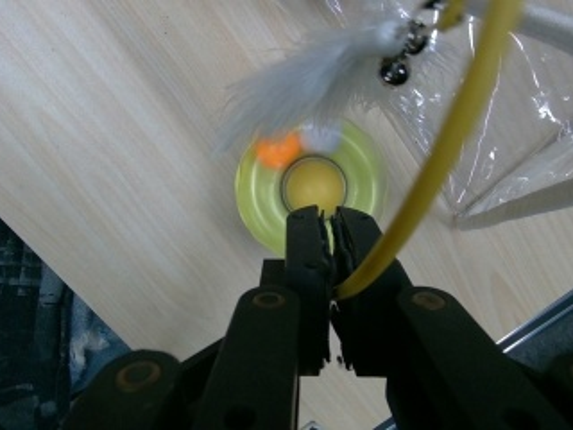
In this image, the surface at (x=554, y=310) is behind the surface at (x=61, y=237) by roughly 0.856 metres.
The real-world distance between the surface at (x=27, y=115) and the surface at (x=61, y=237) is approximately 0.080 metres.
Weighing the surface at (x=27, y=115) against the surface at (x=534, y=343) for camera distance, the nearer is the surface at (x=27, y=115).
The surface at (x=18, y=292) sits 0.274 metres from the camera.
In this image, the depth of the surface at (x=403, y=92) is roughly 0.264 metres.
